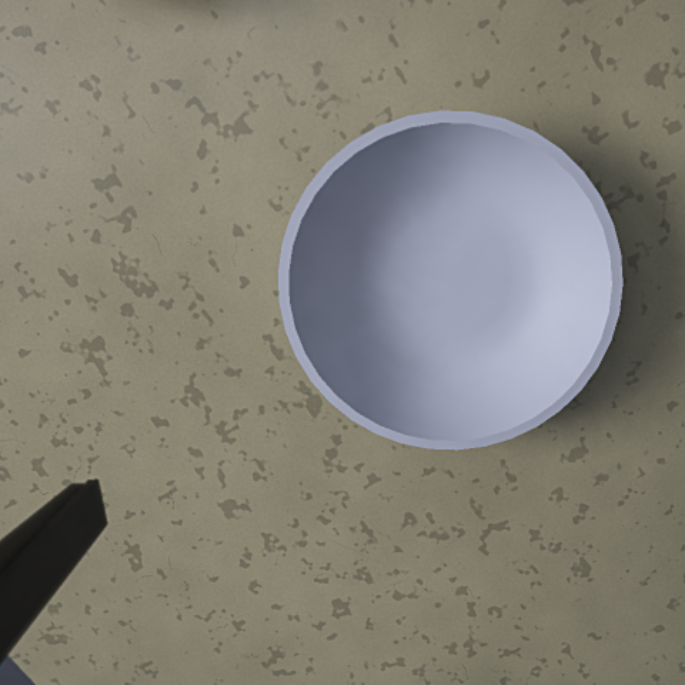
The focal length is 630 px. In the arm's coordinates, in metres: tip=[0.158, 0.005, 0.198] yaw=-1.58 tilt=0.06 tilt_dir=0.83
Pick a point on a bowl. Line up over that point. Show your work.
Bowl: at (450, 280)
Spot straight below the gripper: (430, 324)
Offset right in the image ~ 0.006 m
Offset up in the image ~ 0.014 m
Image right, in the arm's axes = (cos(yaw), sin(yaw)) = (cos(-1.58), sin(-1.58)) = (-0.009, -1.000)
Image up, in the arm's axes = (-sin(yaw), cos(yaw)) = (1.000, -0.009)
Move = offset right * image right + offset up * image up = 0.006 * (-0.009, -1.000) + 0.014 * (1.000, -0.009) = (0.014, -0.006) m
Target = tip + move = (0.158, 0.005) + (0.014, -0.006) = (0.172, -0.001) m
Distance to move = sqrt(0.014**2 + (-0.006)**2) = 0.015 m
Lined up before the move (within 0.02 m)? 0.015 < 0.02, so yes
